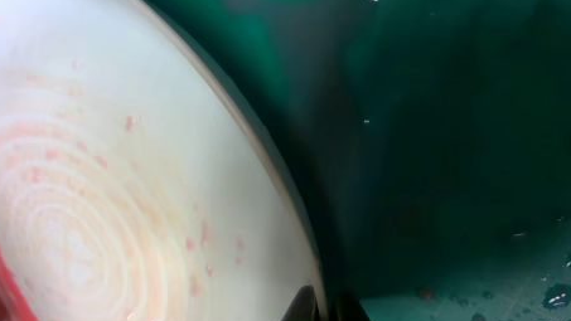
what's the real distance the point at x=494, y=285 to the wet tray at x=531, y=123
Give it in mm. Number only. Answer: 36
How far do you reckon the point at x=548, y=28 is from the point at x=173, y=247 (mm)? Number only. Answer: 99
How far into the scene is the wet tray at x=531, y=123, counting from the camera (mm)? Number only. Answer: 72
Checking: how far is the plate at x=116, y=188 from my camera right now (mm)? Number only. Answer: 114
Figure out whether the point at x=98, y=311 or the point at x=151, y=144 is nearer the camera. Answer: point at x=151, y=144
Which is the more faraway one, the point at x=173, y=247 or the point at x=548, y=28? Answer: point at x=173, y=247
